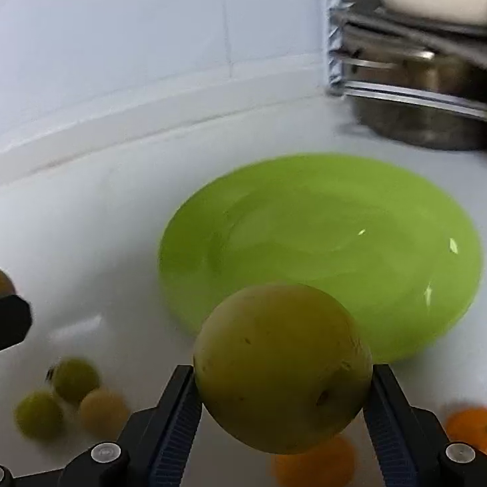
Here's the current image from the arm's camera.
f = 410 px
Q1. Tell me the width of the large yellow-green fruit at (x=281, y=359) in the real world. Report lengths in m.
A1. 0.044 metres.

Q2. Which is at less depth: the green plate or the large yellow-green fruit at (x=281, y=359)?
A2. The large yellow-green fruit.

